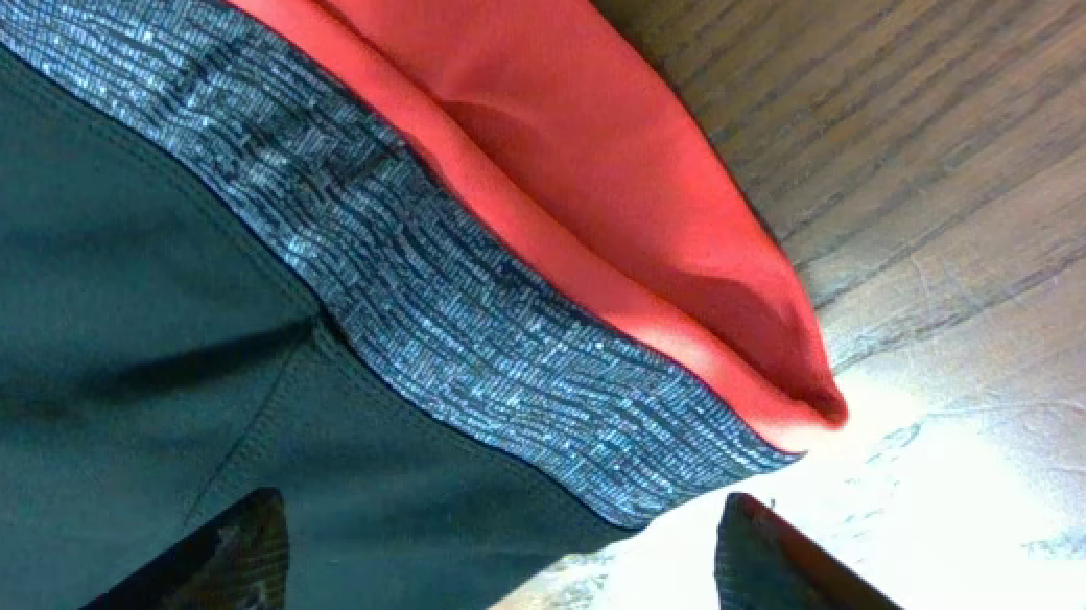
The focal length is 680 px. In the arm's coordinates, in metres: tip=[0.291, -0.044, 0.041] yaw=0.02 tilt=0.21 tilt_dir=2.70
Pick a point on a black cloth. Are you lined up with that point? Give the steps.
Black cloth: at (103, 374)
Spot straight below the gripper: (540, 416)
Offset right in the picture ≈ -0.106 m
Offset up in the picture ≈ -0.007 m (measured in the arm's xy plane; from this camera angle, the point appears above the landing spot)
Picture right, in the arm's axes = (cos(yaw), sin(yaw)) = (cos(0.02), sin(0.02)) = (1.000, 0.020)
Picture up, in the arm's axes = (-sin(yaw), cos(yaw)) = (-0.020, 1.000)
Move = offset right × picture right + offset up × picture up = -0.106 × (1.000, 0.020) + (-0.007) × (-0.020, 1.000) = (-0.106, -0.009) m
New position = tip + move = (0.291, -0.044) + (-0.106, -0.009) = (0.185, -0.053) m
Length of the move = √((-0.106)² + (-0.009)²) = 0.106 m
Lined up (within 0.02 m)? 0.106 ≥ 0.02, so no
